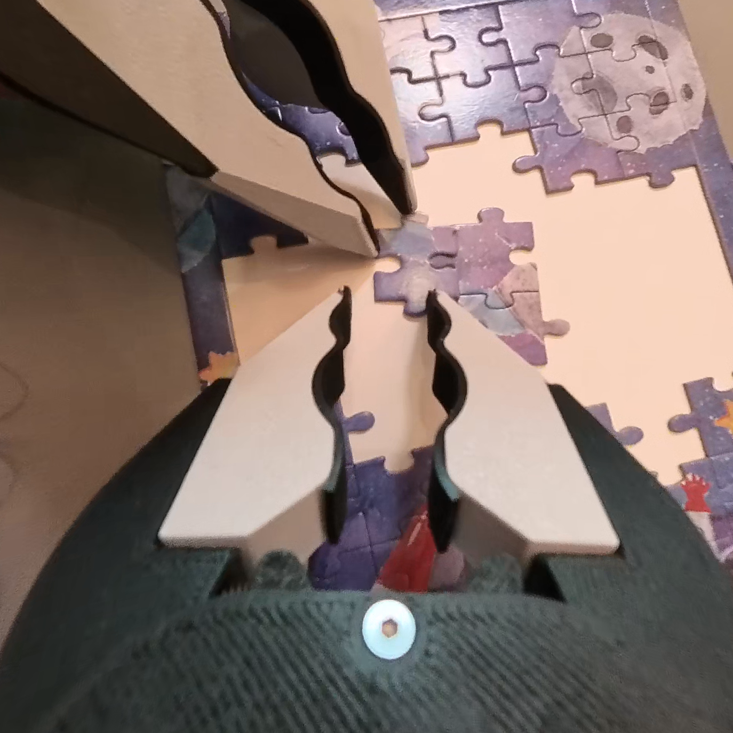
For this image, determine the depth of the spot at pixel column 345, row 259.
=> 15.7 centimeters.
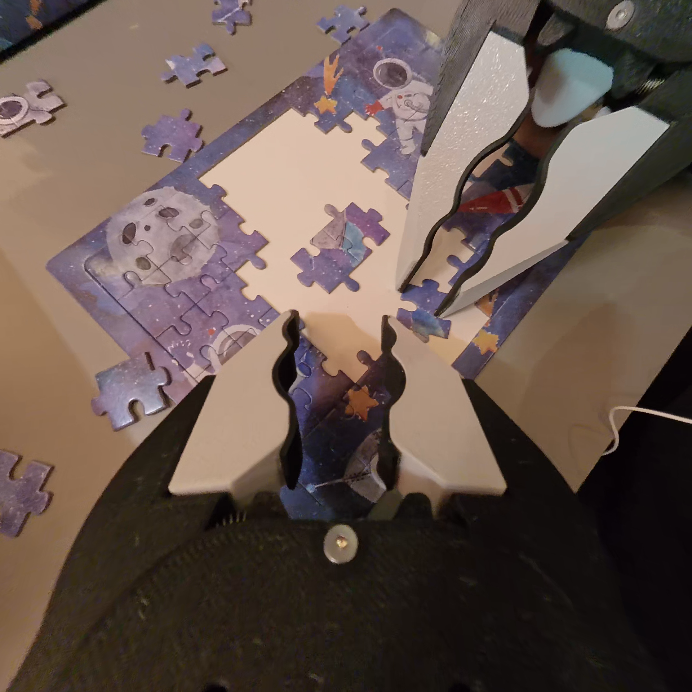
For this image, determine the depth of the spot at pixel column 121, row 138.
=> 18.3 centimeters.
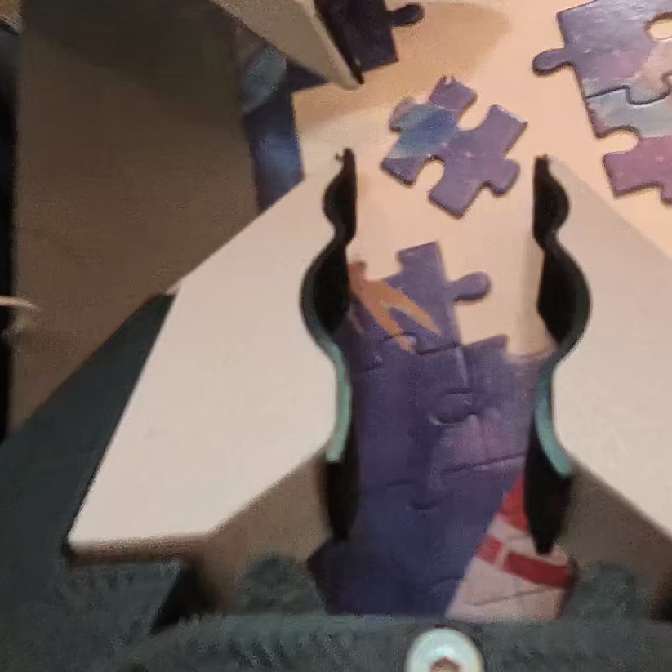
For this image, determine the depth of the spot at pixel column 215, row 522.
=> 7.1 centimeters.
